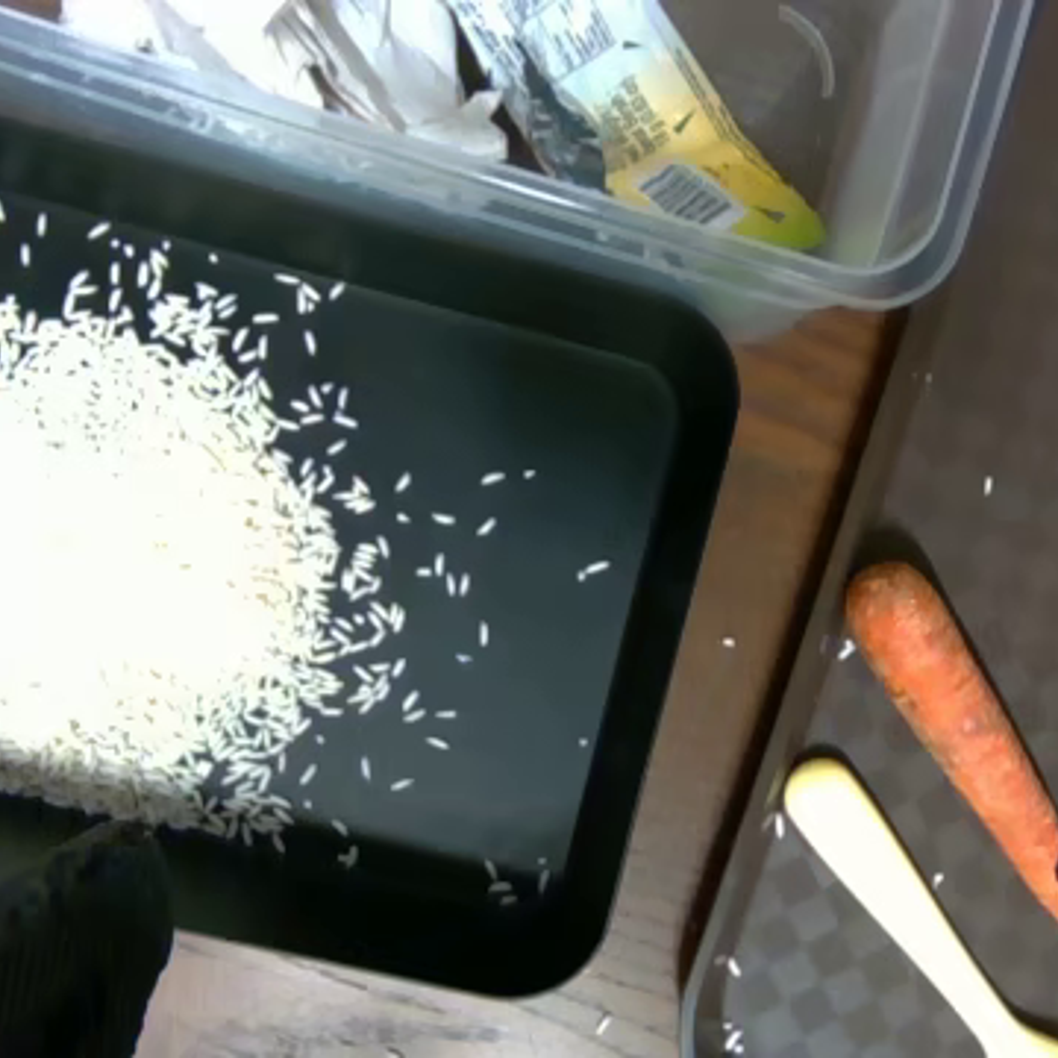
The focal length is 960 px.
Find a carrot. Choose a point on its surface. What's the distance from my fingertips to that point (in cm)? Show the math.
Where the fingertips would meet: at (601, 868), depth: about 9.5 cm
Carrot: at (900, 615), depth: about 27.0 cm
Forward = object depth - fingertip depth = 27.0 - 9.5 = 17.5 cm
Right of the fingertips: about 8.3 cm
Down from the fingertips: about -1.0 cm
Distance = sqrt(forward^2 + right^2 + down^2) = sqrt(17.5^2 + 8.3^2 + (-1.0)^2) = 19.4 cm
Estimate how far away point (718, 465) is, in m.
0.255
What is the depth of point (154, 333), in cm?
27.4
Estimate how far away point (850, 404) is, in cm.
29.6
